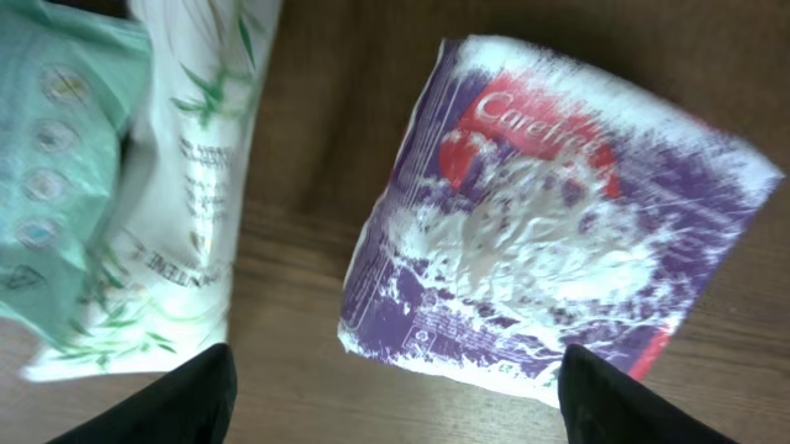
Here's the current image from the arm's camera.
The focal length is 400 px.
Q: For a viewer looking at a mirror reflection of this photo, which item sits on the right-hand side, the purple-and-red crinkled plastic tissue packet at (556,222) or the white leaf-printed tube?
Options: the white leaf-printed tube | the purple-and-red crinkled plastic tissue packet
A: the white leaf-printed tube
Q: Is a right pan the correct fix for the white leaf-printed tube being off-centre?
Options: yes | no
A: no
